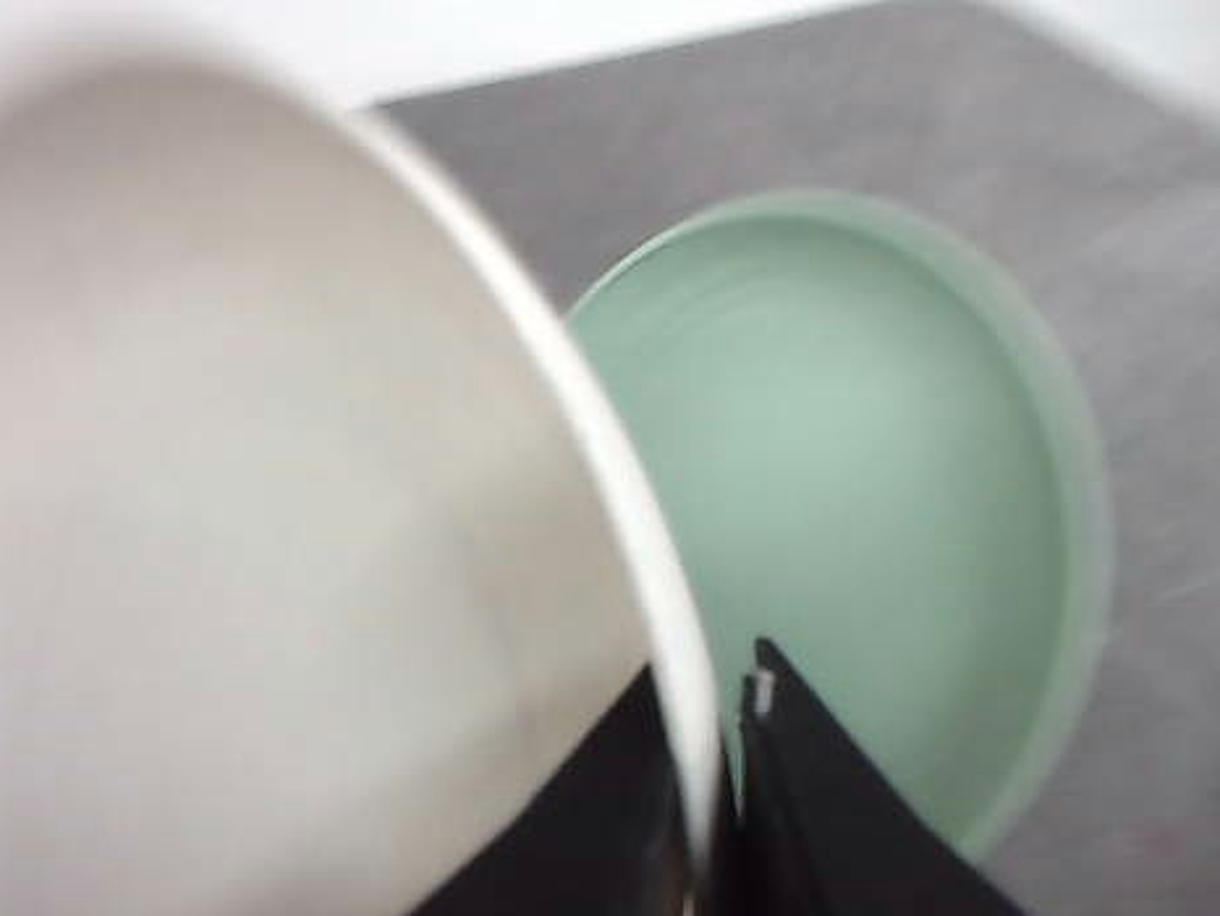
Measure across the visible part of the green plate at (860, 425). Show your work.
Actual span ~ 18.8 cm
Opposite edges: (763, 196), (1007, 823)
Apparent span = sqrt((1007 - 763)**2 + (823 - 196)**2) = 673 px
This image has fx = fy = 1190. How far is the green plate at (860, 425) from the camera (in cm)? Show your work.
Depth = focal length * actual span / apparent span = 1190 * 18.8 / 673 = 33.2 cm
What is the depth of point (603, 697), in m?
0.150
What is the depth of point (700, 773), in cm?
10.2
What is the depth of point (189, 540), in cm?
17.9
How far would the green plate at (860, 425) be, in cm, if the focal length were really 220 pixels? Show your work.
Depth = focal length * actual span / apparent span = 220 * 18.8 / 673 = 6.1 cm
